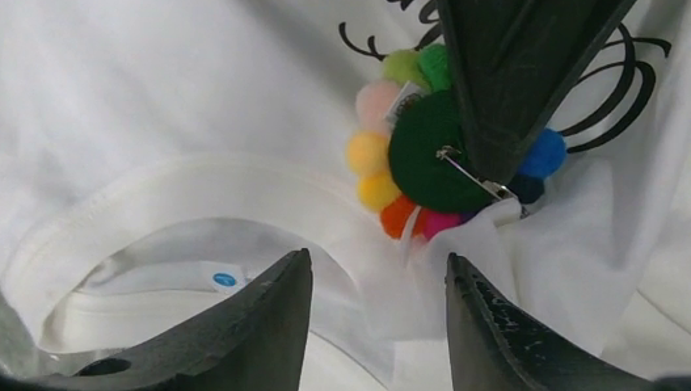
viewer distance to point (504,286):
6.8 inches
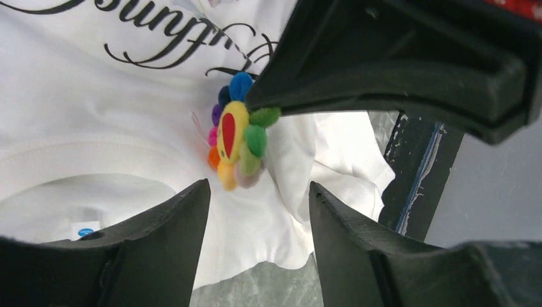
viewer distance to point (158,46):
6.7 inches
